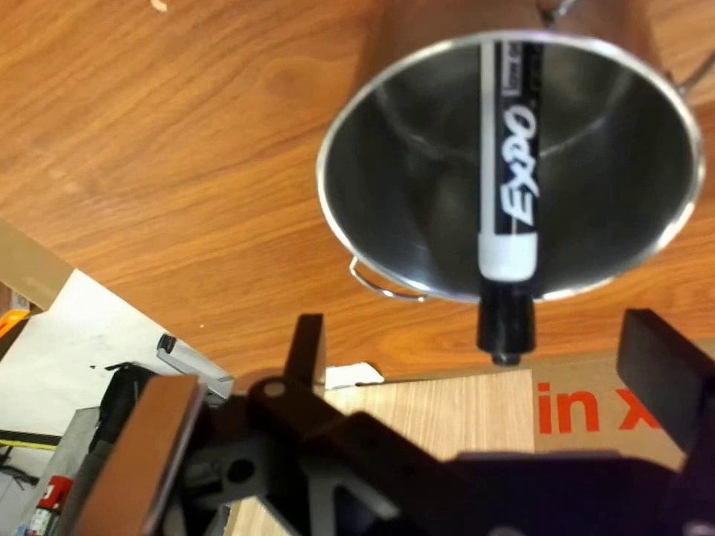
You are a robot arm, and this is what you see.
point (296,395) depth from viewpoint:
11.3 centimetres
point (394,344) z-depth:
34.9 centimetres
point (572,279) to point (394,344) straight line:
20.2 centimetres
farthest of point (192,405) and point (572,279):
Point (572,279)
point (405,334) depth:
34.0 centimetres
point (192,405)–point (296,395) distance:
2.0 centimetres
point-to-point distance point (415,331)–point (380,200):
16.9 centimetres
